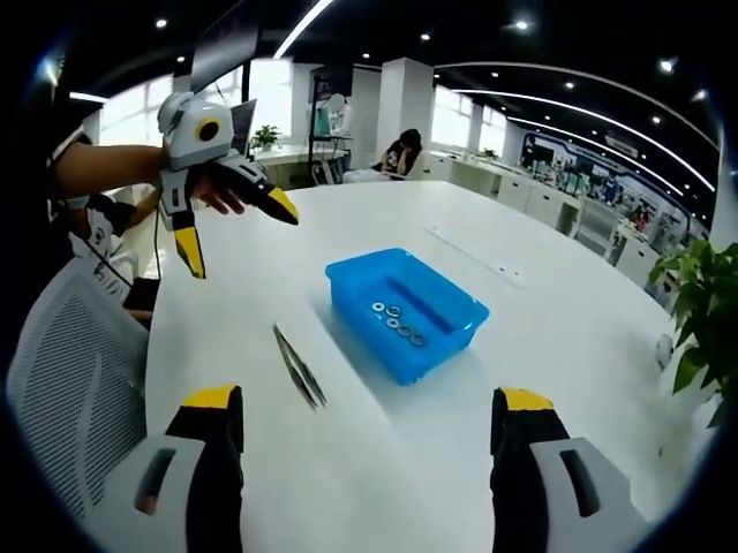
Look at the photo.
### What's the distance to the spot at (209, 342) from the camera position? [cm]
23.9

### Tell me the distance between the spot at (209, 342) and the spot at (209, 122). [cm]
24.3

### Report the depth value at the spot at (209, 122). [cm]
15.6

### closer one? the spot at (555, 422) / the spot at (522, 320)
spot at (555, 422)

